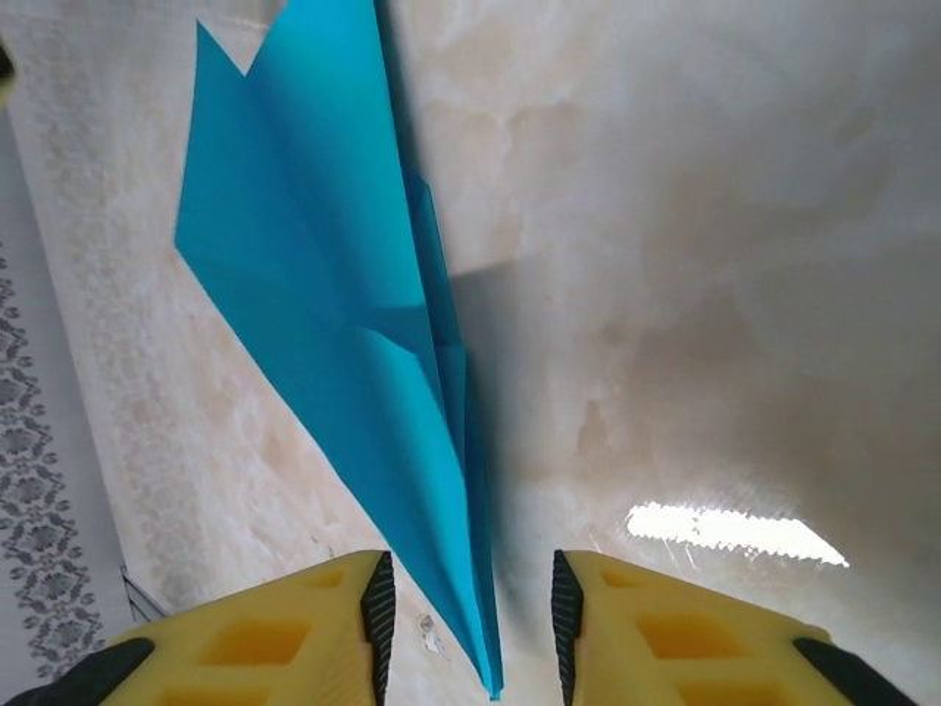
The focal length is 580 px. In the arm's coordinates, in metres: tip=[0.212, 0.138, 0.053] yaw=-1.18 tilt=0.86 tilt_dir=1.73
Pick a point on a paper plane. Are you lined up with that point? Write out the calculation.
Paper plane: at (331, 280)
Going straight down, the gripper lands at: (632, 487)
Gap right in the image ≈ -0.087 m
Gap up in the image ≈ 0.037 m
Image right, in the arm's axes = (cos(yaw), sin(yaw)) = (cos(-1.18), sin(-1.18)) = (0.381, -0.925)
Image up, in the arm's axes = (-sin(yaw), cos(yaw)) = (0.925, 0.381)
Move = gap right × image right + gap up × image up = -0.087 × (0.381, -0.925) + 0.037 × (0.925, 0.381) = (0.001, 0.095) m
New position = tip + move = (0.212, 0.138) + (0.001, 0.095) = (0.213, 0.233) m
Distance to move = √(0.001² + 0.095²) = 0.095 m
Lined up (within 0.02 m)? 0.095 ≥ 0.02, so no
